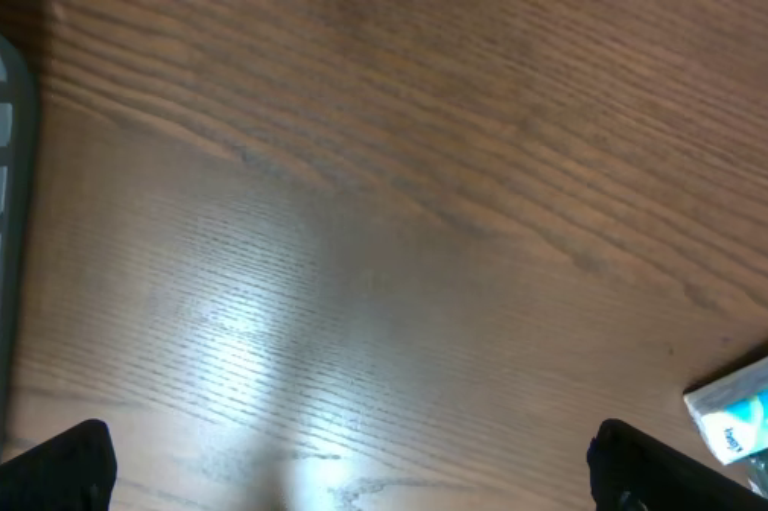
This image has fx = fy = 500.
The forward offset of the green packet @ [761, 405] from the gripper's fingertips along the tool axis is 18.4cm.
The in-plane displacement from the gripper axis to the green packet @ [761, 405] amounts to 27.6cm right and 14.8cm down.
